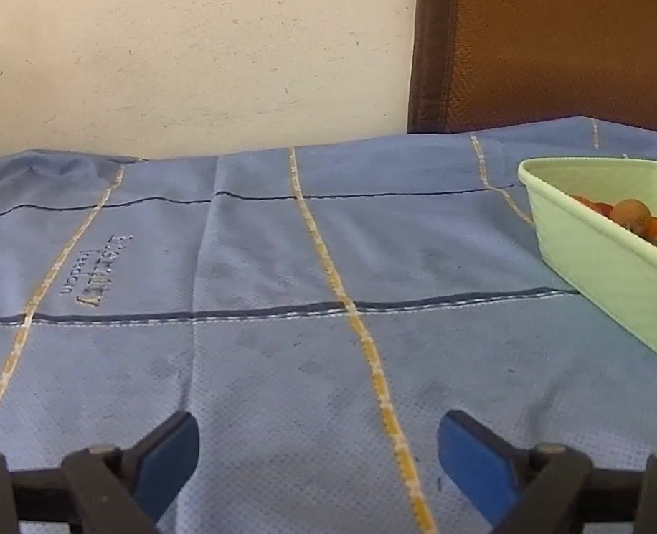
Prompt: What's the depth of the spot at pixel column 34, row 108 in this frame? No need to be exact. Tell me briefly.
Response: I'd estimate 419 mm.

Prompt: What's the spatial distance between the spot at pixel column 34, row 108 and the spot at pixel column 282, row 512? No need to be exact. Tell me briefly.
Response: approx 432 mm

Prompt: What is the depth value of the spot at pixel column 280, row 58? No need to be exact. Tell me briefly.
Response: Roughly 442 mm from the viewpoint.

Prompt: What's the camera depth reading for the spot at pixel column 438, row 75? No need to be exact. Tell me briefly.
Response: That's 451 mm.

Prompt: The spot at pixel column 635, row 410 is it farther from camera than the spot at pixel column 150, row 218? Yes or no?
Response: no

